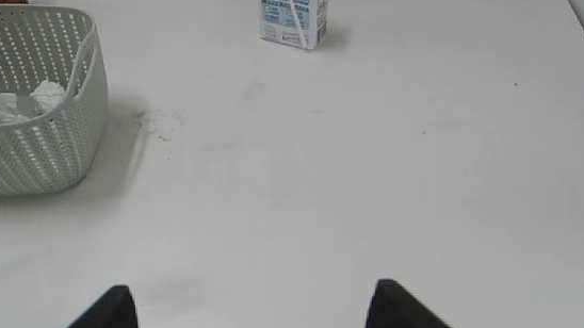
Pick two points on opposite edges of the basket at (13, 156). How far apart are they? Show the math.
Real span ≈ 16.8 cm
Edge pixels: (11, 4), (11, 194)
Apparent span = 194 − 4 = 190 px
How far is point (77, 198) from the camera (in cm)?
44.8
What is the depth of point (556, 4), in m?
0.574
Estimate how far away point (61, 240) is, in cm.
42.3
